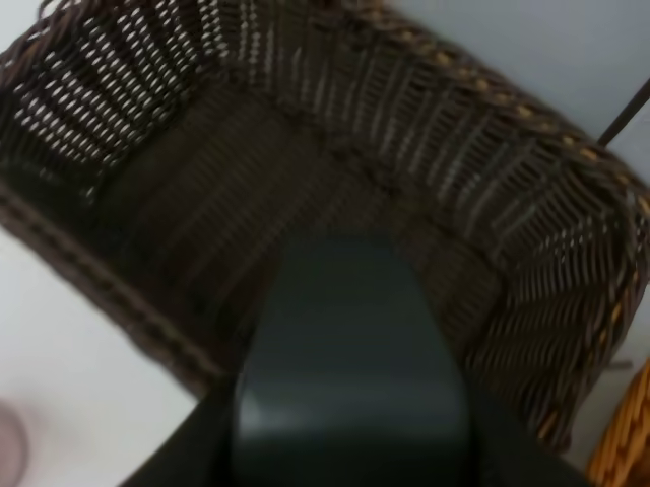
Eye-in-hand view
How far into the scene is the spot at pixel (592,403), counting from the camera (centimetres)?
~34.0 cm
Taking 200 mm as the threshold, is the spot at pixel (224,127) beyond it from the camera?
yep
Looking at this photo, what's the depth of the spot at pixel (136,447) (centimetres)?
~32.5 cm
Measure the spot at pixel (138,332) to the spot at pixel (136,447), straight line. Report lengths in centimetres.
~11.3 cm
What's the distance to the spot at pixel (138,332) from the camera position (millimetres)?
~241 mm
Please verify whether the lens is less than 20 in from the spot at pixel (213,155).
yep
